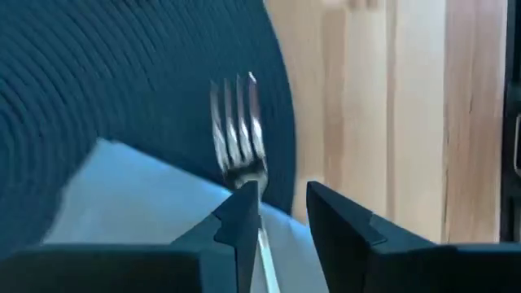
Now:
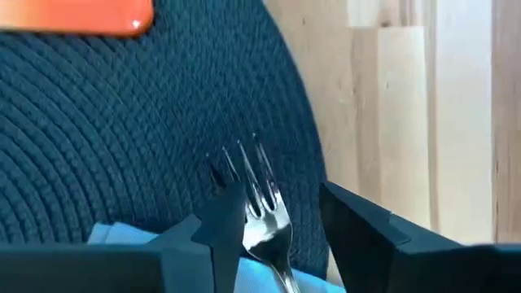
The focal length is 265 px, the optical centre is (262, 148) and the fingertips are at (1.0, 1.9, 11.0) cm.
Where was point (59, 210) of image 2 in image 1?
[61, 128]
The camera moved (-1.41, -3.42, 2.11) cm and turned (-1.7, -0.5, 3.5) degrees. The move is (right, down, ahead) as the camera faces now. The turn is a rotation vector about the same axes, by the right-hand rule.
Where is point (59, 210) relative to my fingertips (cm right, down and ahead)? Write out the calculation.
In image 1: (61, 128)
Lens distortion: small
With the camera's turn undone = (61, 128) rotated by (1.7, 0.5, -3.5) degrees = (63, 132)
Shift in y = 132 - 210 = -78 px
Pixels from centre = 132 - 148 = -16 px
Depth = (focal length * move down - pixels from centre * move ahead) / shift = (265 * (-3.42) - (-16) * 2.11) / (-78) = (-906.3 - (-33.76)) / (-78) = -872.54 / (-78) = 11.2 cm
Right of the camera = (x - centre x) * depth / focal length = (59 - 262) * 11.2 / 265 = -8.6 cm
Down from the camera = (y - centre y) * depth / focal length = (210 - 148) * 11.2 / 265 = 2.6 cm
Offset = (right, down, depth) - fingertips = (-8.6, 2.6, 11.2) - (1.0, 1.9, 11.0) = (-9.6, 0.7, 0.2) cm
Would the fingertips close on that exact spot? no
